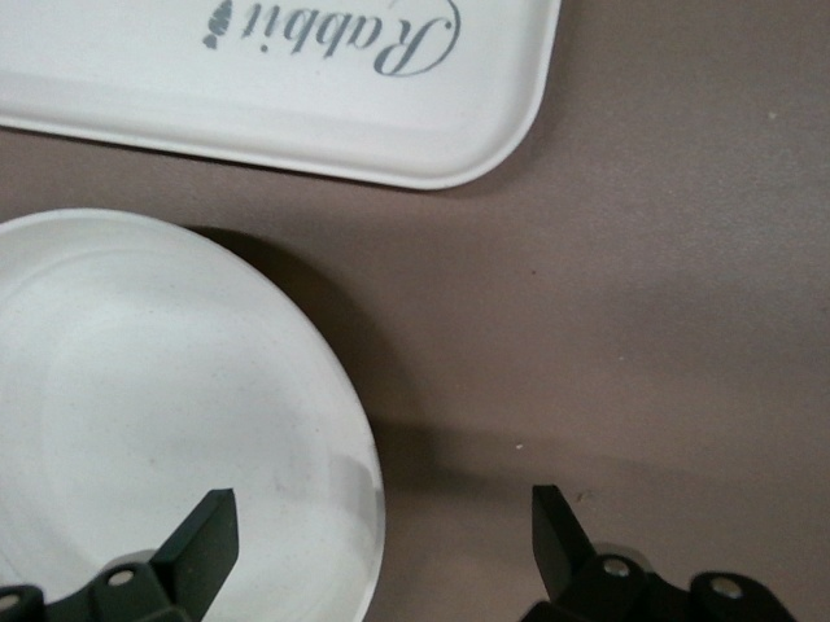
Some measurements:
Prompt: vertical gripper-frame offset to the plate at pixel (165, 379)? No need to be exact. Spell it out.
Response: Three centimetres up

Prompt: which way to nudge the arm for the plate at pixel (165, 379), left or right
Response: Left

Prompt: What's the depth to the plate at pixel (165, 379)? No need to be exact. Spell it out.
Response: Twenty centimetres

